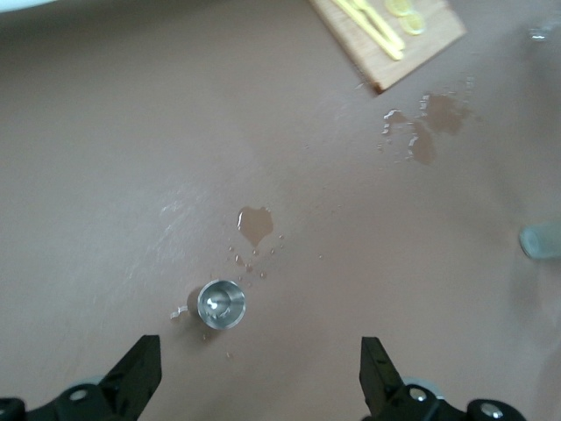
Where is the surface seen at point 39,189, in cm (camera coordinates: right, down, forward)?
(-28.9, -3.0, 39.8)

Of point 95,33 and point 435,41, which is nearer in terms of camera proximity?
point 95,33

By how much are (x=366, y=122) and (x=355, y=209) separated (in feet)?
0.551

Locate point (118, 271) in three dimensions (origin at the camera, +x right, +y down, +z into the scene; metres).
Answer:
(-0.200, 0.070, 0.412)

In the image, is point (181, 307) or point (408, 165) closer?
point (181, 307)

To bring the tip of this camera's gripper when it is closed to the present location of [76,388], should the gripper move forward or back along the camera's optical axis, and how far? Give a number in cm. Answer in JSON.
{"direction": "back", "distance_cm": 5.9}

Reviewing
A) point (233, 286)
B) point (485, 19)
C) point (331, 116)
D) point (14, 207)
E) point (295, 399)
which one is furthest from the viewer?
point (485, 19)

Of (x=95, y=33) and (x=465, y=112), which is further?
(x=465, y=112)

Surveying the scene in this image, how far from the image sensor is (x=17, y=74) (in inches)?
16.32

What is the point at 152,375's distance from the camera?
0.143m

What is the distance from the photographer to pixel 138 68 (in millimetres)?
474

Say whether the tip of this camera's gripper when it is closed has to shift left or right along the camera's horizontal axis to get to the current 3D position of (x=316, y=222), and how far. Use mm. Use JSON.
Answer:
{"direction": "right", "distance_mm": 62}

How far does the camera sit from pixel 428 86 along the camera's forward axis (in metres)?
0.696

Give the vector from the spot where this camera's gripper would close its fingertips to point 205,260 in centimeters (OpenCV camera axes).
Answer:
(-9.4, -0.1, 29.0)

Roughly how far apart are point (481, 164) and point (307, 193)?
0.425 metres

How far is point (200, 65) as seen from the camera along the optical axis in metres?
0.511

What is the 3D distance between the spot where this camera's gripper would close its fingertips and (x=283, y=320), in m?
0.325

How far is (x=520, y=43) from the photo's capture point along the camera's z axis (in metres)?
0.868

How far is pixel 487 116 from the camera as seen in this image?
2.469 ft

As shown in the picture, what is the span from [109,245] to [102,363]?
0.447ft

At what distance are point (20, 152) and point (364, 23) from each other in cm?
59.2

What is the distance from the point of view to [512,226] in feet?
2.313

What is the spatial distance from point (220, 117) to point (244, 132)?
0.041 m

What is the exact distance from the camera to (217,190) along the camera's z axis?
0.480 meters

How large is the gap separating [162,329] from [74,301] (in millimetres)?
105

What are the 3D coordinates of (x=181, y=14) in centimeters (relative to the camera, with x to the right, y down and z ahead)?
(-15.6, -30.6, 51.6)

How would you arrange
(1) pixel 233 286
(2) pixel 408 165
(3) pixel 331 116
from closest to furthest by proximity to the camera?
(1) pixel 233 286, (3) pixel 331 116, (2) pixel 408 165
